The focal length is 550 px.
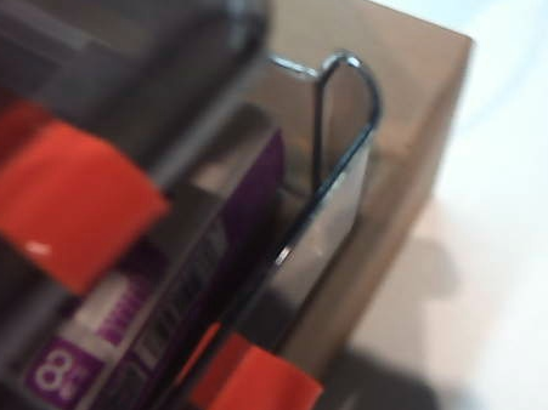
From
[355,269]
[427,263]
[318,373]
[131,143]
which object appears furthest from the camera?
[427,263]

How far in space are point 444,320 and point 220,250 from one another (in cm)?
13.4

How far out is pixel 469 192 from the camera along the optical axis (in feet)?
0.824

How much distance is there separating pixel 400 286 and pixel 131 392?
0.148 meters

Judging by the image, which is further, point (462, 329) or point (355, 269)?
point (462, 329)

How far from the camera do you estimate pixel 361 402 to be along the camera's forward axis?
20.9cm

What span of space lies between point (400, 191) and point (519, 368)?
0.321ft

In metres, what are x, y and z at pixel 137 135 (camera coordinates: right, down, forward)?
(-0.022, -0.011, 0.089)

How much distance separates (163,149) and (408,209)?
0.129 metres

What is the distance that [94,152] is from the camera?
0.208 ft

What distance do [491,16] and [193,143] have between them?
0.266 metres

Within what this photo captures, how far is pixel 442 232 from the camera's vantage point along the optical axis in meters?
0.242

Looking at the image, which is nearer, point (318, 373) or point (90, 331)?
point (90, 331)

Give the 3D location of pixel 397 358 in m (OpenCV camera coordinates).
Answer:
(0.049, 0.061, 0.216)

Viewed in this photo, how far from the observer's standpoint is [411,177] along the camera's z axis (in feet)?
0.561

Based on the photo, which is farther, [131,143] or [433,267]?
[433,267]

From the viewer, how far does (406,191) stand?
17.4 cm

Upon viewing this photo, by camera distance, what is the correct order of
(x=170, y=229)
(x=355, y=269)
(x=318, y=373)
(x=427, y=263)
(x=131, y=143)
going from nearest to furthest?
1. (x=131, y=143)
2. (x=170, y=229)
3. (x=355, y=269)
4. (x=318, y=373)
5. (x=427, y=263)

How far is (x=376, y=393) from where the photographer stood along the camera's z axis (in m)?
0.210

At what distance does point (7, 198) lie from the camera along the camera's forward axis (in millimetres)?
61

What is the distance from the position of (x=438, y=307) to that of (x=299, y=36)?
122 mm

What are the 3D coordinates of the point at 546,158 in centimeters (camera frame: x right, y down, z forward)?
(12.7, -2.2, 25.7)

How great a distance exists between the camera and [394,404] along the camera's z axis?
0.207 metres
